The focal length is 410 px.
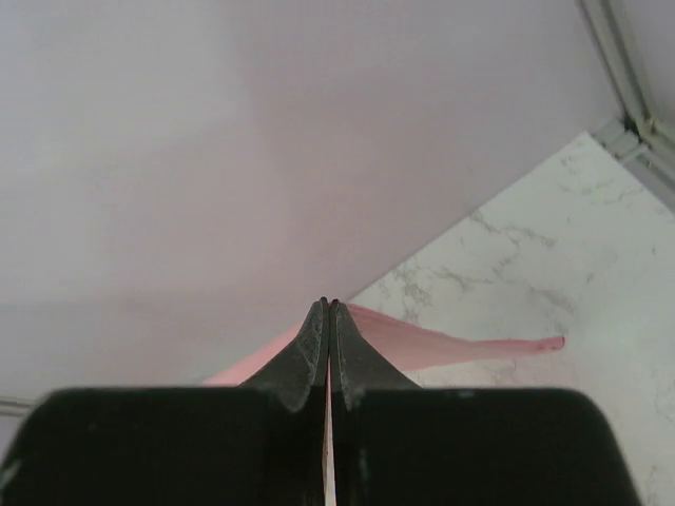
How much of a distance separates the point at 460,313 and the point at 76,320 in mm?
646

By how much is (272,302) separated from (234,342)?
0.152 m

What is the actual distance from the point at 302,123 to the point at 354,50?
0.106 metres

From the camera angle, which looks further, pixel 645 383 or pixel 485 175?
pixel 485 175

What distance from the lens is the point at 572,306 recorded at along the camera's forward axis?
0.516 meters

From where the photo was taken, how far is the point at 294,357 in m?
0.093

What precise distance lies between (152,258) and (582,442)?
0.671 meters

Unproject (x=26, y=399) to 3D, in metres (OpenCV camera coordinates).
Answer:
(-0.659, 0.310, 0.870)

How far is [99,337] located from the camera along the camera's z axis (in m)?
0.758

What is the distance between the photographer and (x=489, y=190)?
2.133 ft

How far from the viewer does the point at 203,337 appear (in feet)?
2.677

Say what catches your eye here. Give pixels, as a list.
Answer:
- pink t-shirt (443, 342)

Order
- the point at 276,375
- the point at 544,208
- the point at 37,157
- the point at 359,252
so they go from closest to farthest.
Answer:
the point at 276,375 < the point at 37,157 < the point at 544,208 < the point at 359,252

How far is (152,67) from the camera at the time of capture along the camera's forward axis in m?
0.429

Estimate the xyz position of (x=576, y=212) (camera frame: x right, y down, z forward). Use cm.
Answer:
(32.9, -5.7, 56.0)

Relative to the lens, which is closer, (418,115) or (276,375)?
(276,375)

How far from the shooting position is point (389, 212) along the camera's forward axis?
65.0 cm

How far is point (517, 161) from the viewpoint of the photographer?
0.616 metres
